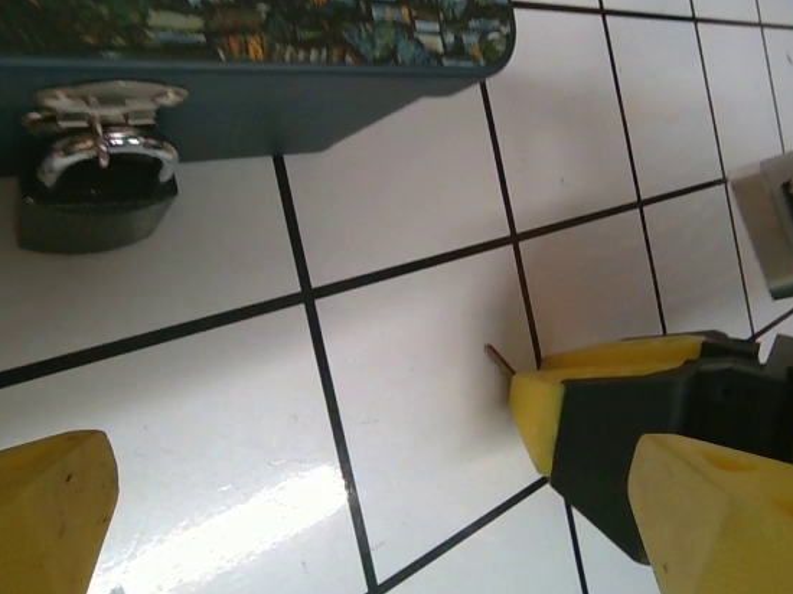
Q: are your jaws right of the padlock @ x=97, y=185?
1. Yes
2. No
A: 1. Yes
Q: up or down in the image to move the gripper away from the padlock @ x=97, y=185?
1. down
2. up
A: 1. down
